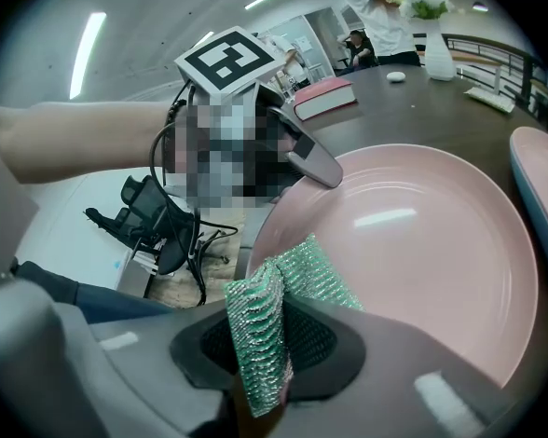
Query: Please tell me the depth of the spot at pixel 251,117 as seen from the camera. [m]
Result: about 0.081 m
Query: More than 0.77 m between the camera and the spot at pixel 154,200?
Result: yes
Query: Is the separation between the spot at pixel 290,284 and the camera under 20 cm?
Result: yes
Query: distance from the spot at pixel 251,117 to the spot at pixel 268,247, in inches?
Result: about 4.8 in
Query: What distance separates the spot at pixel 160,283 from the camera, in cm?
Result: about 177.3 cm
